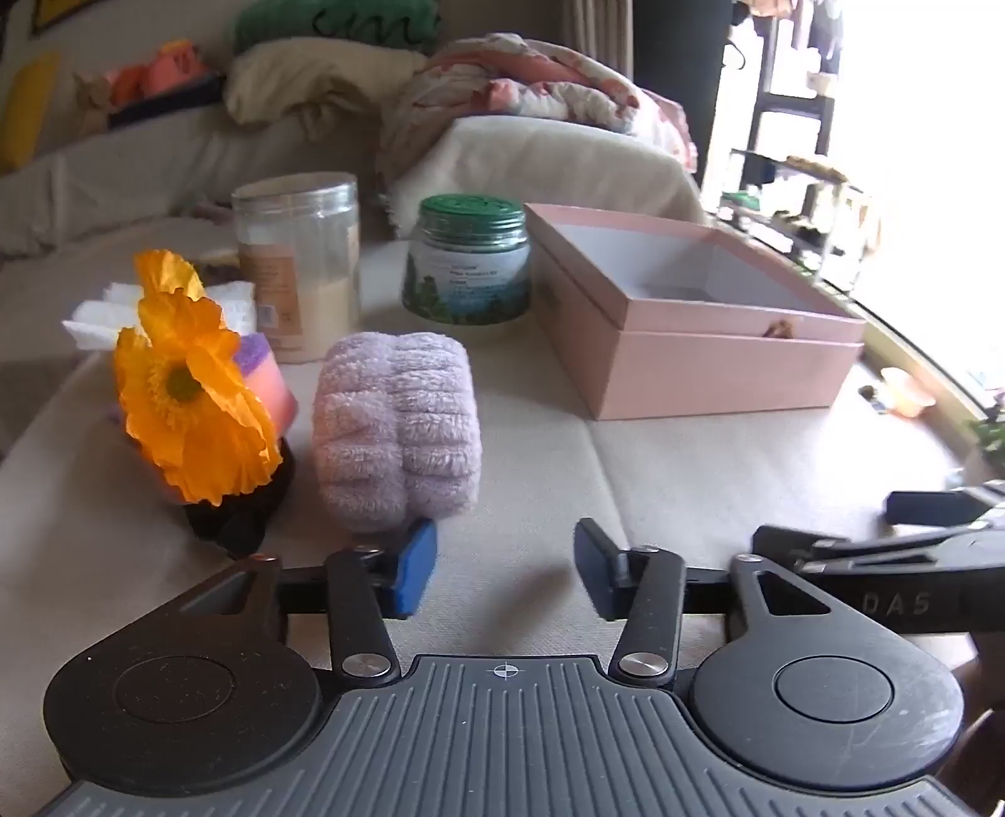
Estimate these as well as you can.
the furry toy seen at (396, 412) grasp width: 0.052 m.
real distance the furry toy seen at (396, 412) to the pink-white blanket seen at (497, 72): 0.644 m.
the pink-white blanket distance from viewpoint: 0.550 m.
